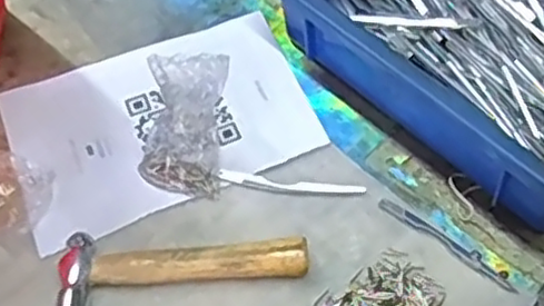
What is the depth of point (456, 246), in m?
0.495
